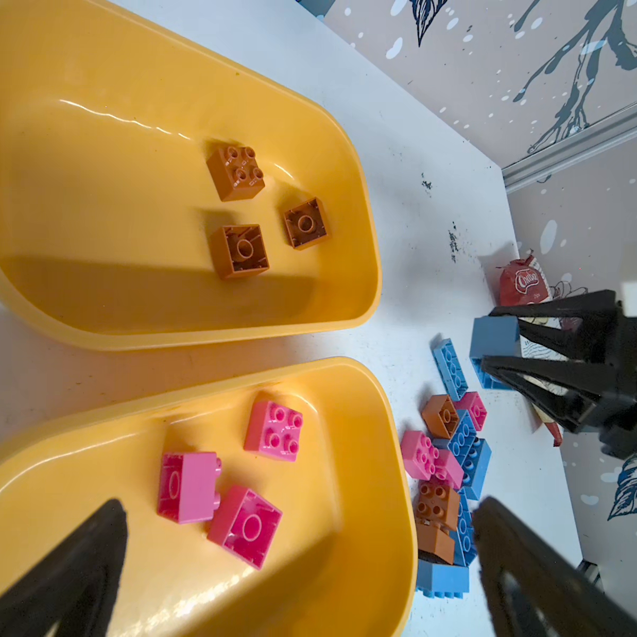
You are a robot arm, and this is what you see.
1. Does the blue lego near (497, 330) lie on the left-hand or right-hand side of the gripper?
right
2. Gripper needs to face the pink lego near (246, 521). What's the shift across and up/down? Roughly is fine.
left 3 cm and down 11 cm
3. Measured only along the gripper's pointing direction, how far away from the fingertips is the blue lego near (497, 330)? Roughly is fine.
approx. 19 cm
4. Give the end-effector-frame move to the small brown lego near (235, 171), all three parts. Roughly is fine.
left 5 cm, up 6 cm and forward 22 cm
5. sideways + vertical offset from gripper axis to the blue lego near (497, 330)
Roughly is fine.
right 16 cm and down 6 cm
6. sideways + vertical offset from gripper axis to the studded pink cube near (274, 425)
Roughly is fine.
left 2 cm and down 9 cm
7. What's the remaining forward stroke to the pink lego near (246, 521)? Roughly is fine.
approx. 7 cm
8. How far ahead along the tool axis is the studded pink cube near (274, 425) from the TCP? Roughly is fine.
approx. 12 cm
